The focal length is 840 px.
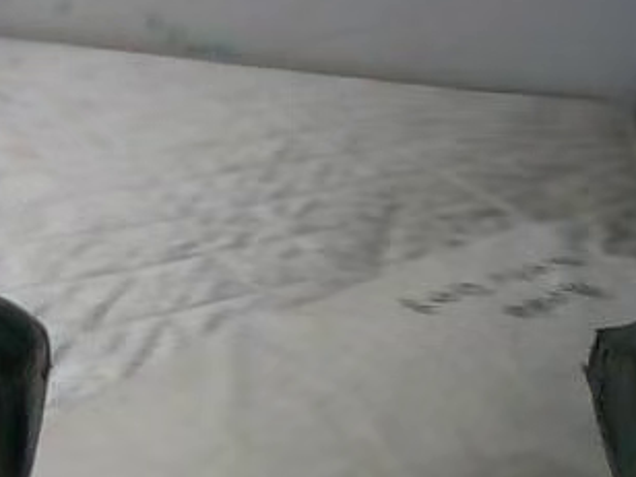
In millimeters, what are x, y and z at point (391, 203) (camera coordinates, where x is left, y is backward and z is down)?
(-86, -1032, -40)

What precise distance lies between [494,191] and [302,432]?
2.348ft

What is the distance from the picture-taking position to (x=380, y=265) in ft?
2.958

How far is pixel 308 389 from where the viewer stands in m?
0.452

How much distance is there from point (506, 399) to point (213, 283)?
449mm

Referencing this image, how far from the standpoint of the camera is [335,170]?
3.644ft

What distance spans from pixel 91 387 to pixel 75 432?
0.805 ft

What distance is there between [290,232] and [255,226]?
0.139 feet

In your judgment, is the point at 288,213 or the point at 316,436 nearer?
the point at 316,436

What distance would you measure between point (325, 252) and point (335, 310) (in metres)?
0.379

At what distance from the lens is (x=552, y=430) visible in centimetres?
43.7

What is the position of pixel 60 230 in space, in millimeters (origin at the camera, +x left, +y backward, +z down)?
(289, -927, -8)

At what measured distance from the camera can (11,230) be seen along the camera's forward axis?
3.019 ft

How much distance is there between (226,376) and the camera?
475mm

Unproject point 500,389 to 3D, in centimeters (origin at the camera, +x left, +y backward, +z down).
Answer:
(-9.8, -46.0, 8.3)

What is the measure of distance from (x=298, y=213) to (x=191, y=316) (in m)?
0.246

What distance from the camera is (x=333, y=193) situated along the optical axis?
1053 millimetres

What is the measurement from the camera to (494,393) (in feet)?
1.501

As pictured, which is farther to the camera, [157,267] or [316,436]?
[157,267]

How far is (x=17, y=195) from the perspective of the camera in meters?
1.000
